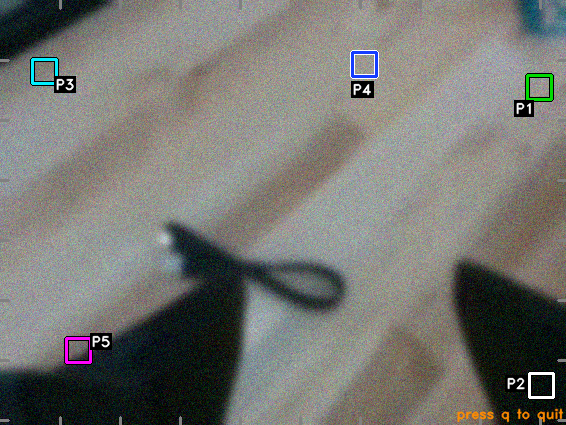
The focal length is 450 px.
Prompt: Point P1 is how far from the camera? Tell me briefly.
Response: Maybe 33.2 centimeters.

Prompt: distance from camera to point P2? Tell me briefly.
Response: It's 7.1 centimeters away.

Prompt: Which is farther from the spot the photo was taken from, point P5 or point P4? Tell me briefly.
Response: That would be point P4.

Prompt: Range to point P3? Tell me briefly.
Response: That's 32.9 centimeters.

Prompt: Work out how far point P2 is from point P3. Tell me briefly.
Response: The distance is about 35.9 centimeters.

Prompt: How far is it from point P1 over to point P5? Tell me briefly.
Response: Roughly 36.4 centimeters.

